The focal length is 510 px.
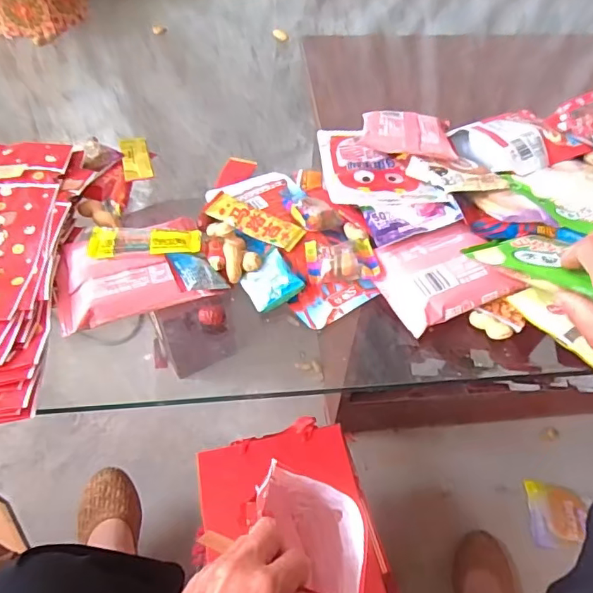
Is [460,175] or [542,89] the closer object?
[460,175]

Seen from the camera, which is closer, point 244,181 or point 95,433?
point 244,181

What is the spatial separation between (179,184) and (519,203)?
0.76m

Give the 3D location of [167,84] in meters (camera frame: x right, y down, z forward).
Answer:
(-0.241, -0.397, 0.952)

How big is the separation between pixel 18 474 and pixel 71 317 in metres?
0.54

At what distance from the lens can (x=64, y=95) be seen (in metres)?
0.98

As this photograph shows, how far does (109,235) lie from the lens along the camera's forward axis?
1.553ft

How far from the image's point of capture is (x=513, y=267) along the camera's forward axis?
0.43 metres

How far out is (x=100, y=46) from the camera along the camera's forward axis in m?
0.89

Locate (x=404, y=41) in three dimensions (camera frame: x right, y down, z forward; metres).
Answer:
(0.206, -0.487, 0.971)

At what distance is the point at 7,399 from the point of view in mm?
387

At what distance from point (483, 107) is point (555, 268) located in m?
0.82

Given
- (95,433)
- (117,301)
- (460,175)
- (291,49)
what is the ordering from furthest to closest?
(291,49), (95,433), (460,175), (117,301)

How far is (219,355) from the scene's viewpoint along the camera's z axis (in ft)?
3.13

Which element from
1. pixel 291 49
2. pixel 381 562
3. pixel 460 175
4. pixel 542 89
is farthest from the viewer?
pixel 542 89

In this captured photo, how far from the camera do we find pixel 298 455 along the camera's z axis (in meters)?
0.64

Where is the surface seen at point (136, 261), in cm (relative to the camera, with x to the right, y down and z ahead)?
(-14.6, -3.2, 46.4)

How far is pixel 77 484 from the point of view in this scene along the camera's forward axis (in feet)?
2.78

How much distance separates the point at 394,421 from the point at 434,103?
680mm

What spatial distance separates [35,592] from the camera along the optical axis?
0.33 metres

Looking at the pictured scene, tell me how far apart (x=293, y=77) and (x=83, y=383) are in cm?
70.4

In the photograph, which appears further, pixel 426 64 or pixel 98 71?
pixel 426 64

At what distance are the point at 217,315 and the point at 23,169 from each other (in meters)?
0.25
